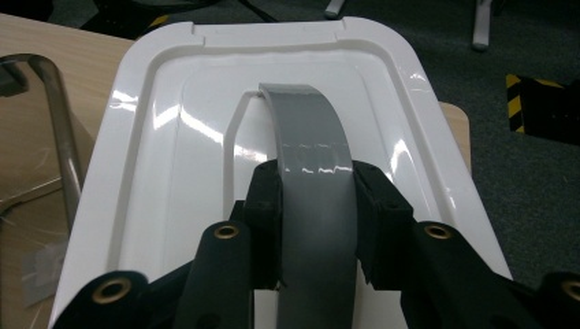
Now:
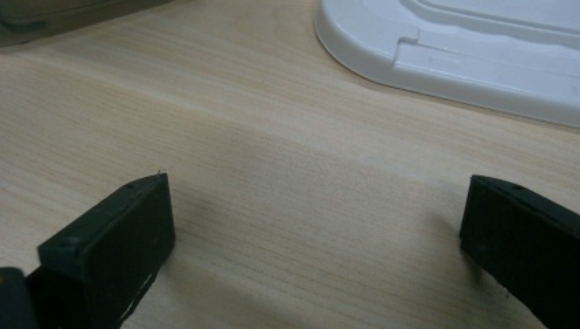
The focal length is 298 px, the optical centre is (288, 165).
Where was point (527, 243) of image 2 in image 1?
on the gripper
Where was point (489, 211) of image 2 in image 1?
on the gripper
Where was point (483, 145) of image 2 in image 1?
out of view
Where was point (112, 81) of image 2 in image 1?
out of view
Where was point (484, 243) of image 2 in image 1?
on the gripper
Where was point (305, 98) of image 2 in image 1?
out of view
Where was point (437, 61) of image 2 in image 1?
out of view
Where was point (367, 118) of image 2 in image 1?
out of view
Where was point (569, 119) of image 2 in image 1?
out of view
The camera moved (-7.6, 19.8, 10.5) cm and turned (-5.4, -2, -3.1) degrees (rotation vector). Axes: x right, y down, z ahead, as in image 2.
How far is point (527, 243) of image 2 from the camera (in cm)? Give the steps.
In image 1: it moves with the camera, so can't triangulate
Estimated depth: about 6.6 cm
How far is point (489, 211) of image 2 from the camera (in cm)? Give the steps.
In image 1: it moves with the camera, so can't triangulate
Estimated depth: about 7.5 cm
